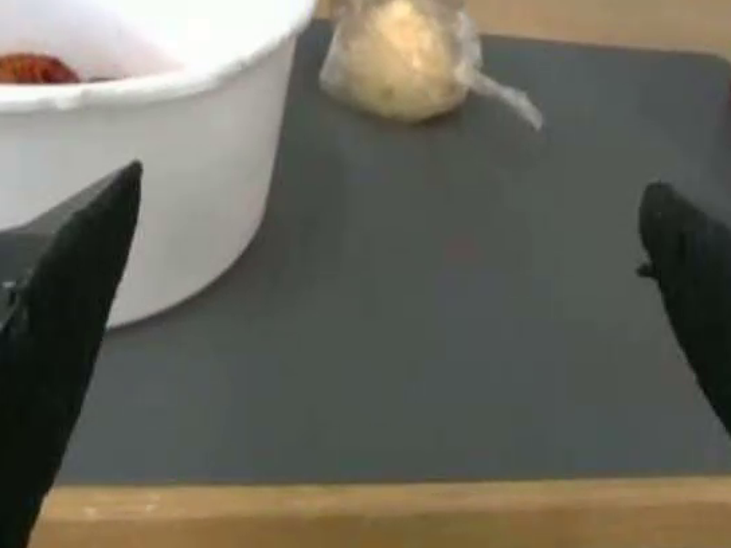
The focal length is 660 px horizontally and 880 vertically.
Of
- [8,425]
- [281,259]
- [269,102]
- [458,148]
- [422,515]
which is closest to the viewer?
[8,425]

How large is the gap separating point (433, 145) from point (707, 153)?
208 mm

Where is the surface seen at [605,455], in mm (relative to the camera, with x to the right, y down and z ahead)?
(96, 54, 269)

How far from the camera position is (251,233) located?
12.54 inches

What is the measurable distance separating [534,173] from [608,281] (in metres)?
0.09

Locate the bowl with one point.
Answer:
(42, 82)

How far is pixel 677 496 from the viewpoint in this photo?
266 millimetres

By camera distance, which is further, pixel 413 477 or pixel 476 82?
pixel 476 82

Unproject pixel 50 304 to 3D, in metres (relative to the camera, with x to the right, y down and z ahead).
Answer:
(-0.046, 0.003, 0.092)

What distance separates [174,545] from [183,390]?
4.5 cm

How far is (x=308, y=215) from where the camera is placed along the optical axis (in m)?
0.35

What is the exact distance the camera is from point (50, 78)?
35.8 centimetres

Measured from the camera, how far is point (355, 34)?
1.391 ft

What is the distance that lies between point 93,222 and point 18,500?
3.4 cm

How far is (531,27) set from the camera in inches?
24.75

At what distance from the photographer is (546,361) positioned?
11.84 inches

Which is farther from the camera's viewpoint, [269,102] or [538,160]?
[538,160]

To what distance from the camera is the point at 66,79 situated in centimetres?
36.2
